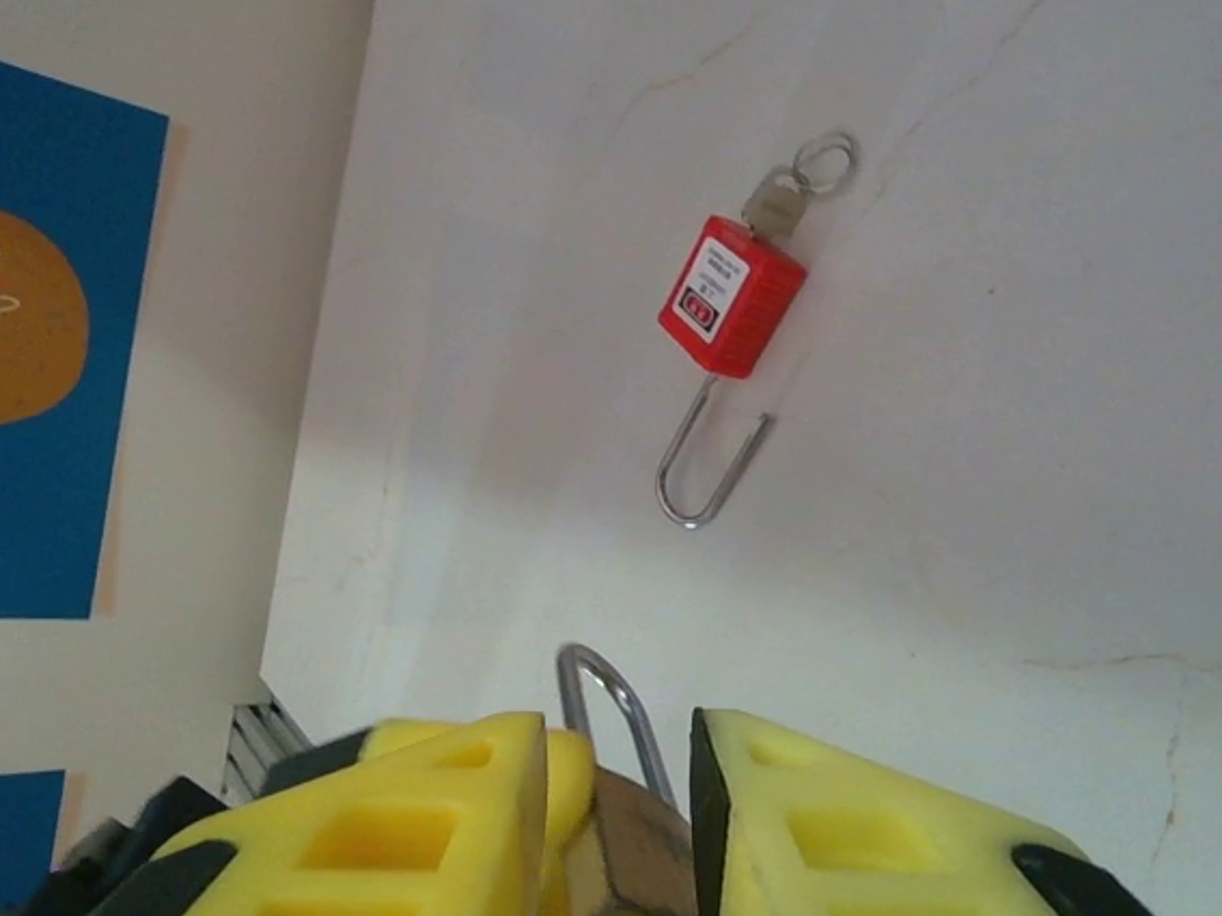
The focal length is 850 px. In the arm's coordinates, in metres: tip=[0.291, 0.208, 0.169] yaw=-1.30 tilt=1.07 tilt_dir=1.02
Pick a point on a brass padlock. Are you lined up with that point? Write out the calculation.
Brass padlock: pixel (649, 882)
Where the gripper would land if lowered straight down: (1170, 702)
Error right in the image: about -0.011 m
Error up in the image: about -0.019 m
Image right, in the arm's axes = (cos(yaw), sin(yaw)) = (cos(-1.30), sin(-1.30)) = (0.267, -0.964)
Image up, in the arm's axes = (-sin(yaw), cos(yaw)) = (0.964, 0.267)
Move = error right * image right + error up * image up = -0.011 * (0.267, -0.964) + (-0.019) * (0.964, 0.267) = (-0.021, 0.006) m
Goal = tip + move = (0.291, 0.208) + (-0.021, 0.006) = (0.270, 0.214) m
Length of the move = sqrt((-0.021)^2 + 0.006^2) = 0.022 m
Lined up (within 0.02 m)? 0.022 >= 0.02, so no
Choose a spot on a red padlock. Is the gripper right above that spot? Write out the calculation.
Red padlock: pixel (736, 298)
Where the gripper would land if lowered straight down: (1170, 702)
Error right in the image: about -0.108 m
Error up in the image: about 0.127 m
Image right, in the arm's axes = (cos(yaw), sin(yaw)) = (cos(-1.30), sin(-1.30)) = (0.267, -0.964)
Image up, in the arm's axes = (-sin(yaw), cos(yaw)) = (0.964, 0.267)
Move = error right * image right + error up * image up = -0.108 * (0.267, -0.964) + 0.127 * (0.964, 0.267) = (0.094, 0.138) m
Goal = tip + move = (0.291, 0.208) + (0.094, 0.138) = (0.385, 0.346) m
Length of the move = sqrt(0.094^2 + 0.138^2) = 0.167 m
Lined up (within 0.02 m)? 0.167 >= 0.02, so no
